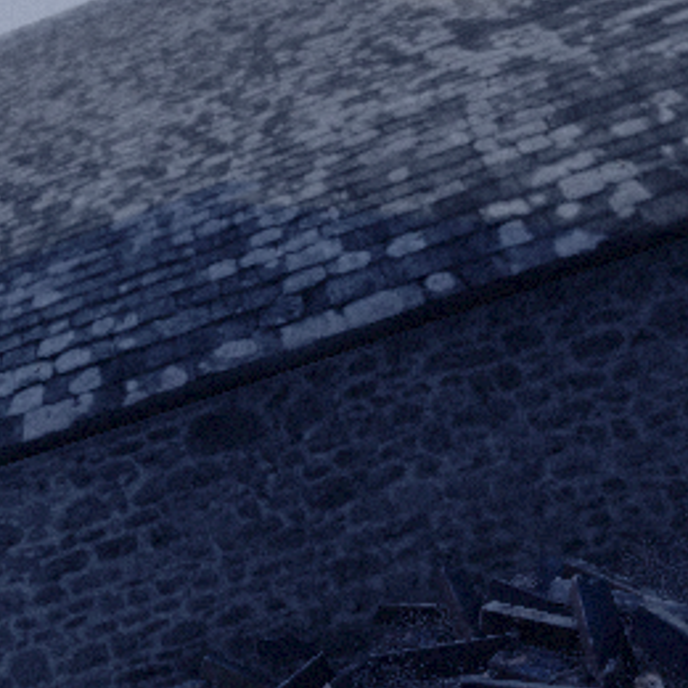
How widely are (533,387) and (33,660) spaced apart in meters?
5.01

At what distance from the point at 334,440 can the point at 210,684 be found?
223 centimetres

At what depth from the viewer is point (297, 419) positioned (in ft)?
24.9

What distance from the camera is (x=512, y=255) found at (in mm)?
7459

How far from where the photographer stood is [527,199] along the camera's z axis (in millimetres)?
7869

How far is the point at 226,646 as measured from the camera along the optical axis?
7759mm

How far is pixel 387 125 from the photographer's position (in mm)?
9065

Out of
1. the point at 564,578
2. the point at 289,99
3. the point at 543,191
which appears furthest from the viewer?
the point at 289,99

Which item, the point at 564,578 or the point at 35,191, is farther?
the point at 35,191

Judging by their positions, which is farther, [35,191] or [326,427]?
[35,191]

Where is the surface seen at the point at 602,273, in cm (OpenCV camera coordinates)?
(214, -66, 754)

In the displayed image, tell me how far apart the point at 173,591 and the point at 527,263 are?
4.19 meters

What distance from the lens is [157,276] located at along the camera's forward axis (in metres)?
8.38

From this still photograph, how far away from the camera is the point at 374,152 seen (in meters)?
8.83

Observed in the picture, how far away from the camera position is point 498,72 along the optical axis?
9225mm

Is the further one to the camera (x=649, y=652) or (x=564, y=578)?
(x=564, y=578)

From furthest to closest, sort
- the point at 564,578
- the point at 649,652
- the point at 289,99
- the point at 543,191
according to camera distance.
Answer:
the point at 289,99, the point at 543,191, the point at 564,578, the point at 649,652

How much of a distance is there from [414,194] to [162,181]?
3.01 m

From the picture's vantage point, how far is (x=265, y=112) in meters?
9.82

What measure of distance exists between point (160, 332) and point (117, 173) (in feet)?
9.35

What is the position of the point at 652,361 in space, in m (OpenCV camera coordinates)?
(2.52, 0.07, 7.59)

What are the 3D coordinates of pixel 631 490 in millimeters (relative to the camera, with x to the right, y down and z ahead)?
(2320, 1139, 7687)

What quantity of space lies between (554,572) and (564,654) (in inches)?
38.7
